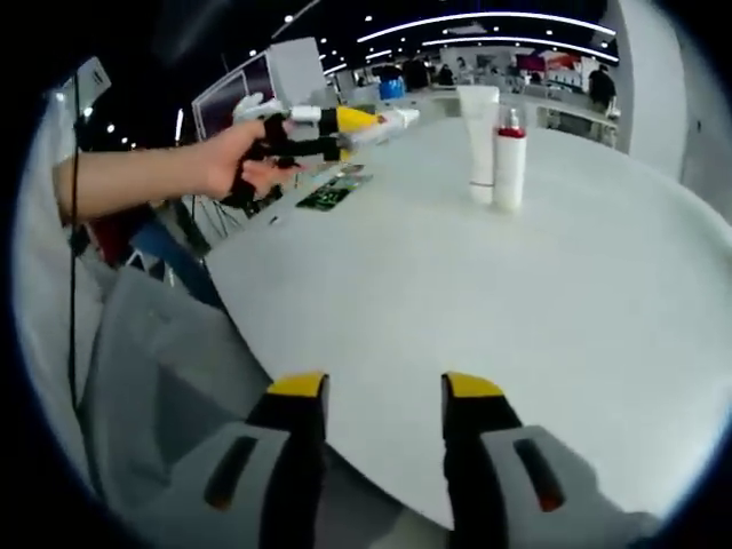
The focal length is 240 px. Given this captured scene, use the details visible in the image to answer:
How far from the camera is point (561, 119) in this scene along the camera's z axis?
1942mm

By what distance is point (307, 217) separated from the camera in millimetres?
439

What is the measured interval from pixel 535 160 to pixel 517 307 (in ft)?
1.541

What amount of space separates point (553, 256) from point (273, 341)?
0.352 meters

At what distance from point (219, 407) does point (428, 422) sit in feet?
0.602

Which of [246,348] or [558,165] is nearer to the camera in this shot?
[246,348]

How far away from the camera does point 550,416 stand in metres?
0.130

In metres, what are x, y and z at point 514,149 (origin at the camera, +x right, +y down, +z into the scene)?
(0.174, -0.158, 0.255)

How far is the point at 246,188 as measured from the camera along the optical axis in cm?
22.3

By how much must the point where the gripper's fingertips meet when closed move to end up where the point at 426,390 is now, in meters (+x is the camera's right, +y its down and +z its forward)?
(0.024, 0.046, 0.050)

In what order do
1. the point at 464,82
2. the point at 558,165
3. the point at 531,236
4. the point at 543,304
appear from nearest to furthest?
the point at 543,304, the point at 531,236, the point at 558,165, the point at 464,82

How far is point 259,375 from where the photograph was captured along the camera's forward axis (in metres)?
0.225

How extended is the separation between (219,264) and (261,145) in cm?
28.9

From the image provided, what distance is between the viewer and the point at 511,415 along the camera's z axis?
66 millimetres

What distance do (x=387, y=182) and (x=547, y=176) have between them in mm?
353

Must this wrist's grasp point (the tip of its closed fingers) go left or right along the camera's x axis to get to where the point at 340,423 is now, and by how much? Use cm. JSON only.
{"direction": "left", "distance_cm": 4.7}

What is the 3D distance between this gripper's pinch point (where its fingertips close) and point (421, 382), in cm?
7.3

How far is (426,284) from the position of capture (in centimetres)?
26.2

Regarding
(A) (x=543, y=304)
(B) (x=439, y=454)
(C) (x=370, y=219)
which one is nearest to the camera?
(B) (x=439, y=454)

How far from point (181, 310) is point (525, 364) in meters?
0.371

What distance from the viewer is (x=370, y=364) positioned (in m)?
0.206

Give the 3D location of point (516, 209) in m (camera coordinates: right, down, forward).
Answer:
(0.205, -0.090, 0.320)

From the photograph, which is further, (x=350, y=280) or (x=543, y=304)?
(x=350, y=280)

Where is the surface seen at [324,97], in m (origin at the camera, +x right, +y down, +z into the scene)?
(-0.979, -2.850, 3.173)

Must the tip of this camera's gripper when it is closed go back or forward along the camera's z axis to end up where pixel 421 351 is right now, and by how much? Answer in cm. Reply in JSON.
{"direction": "forward", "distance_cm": 7.8}

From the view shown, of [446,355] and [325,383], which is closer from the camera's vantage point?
[325,383]

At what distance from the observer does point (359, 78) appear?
13.109ft
